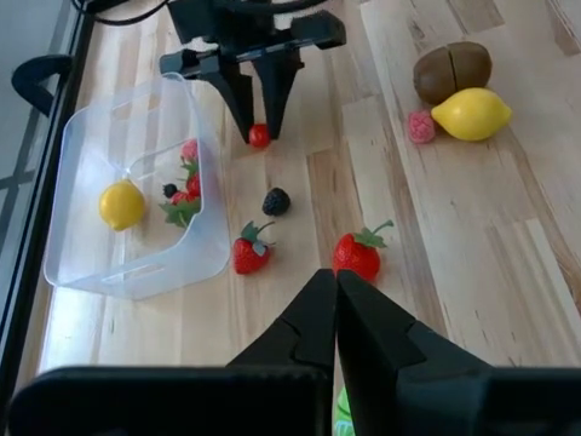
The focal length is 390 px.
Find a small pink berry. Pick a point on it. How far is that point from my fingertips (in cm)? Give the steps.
Where the fingertips would meet: pixel (342, 290), depth ≈ 11.0 cm
Small pink berry: pixel (419, 120), depth ≈ 34.2 cm
Forward = object depth − fingertip depth = 34.2 − 11.0 = 23.2 cm
Right of the fingertips ≈ 8.9 cm
Down from the fingertips ≈ -10.8 cm
Distance = √(forward² + right² + down²) = √(23.2² + 8.9² + (-10.8)²) = 27.1 cm
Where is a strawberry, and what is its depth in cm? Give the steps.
Position in the image: (355, 256)
Edge pixels: (340, 239), (376, 250)
Apparent size = √((376 − 340)² + (250 − 239)²) = 38 px
Actual size ≈ 2.9 cm
Distance = focal length × actual size / apparent size = 390 × 2.9 / 38 = 29.8 cm
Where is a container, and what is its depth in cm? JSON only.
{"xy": [126, 135], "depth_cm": 47.2}
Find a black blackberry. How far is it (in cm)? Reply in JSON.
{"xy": [276, 204], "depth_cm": 35.0}
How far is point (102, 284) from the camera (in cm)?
33.8
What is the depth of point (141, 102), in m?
0.473
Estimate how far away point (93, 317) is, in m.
0.373
